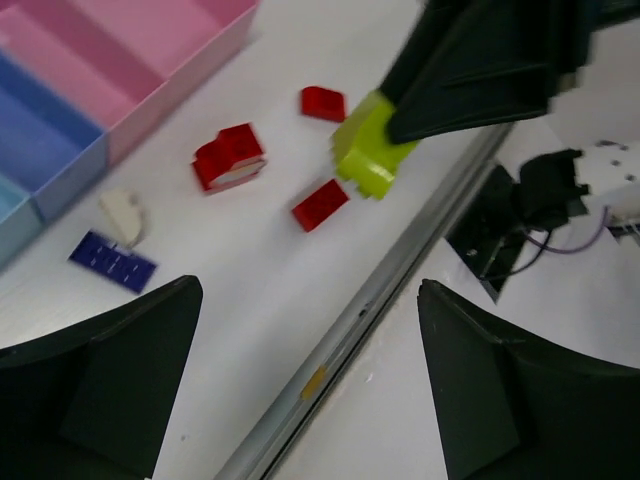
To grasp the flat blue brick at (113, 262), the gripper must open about 2.9 centimeters.
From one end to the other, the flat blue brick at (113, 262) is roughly 6.4 centimeters.
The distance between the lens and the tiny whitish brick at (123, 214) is 33.3 centimeters.
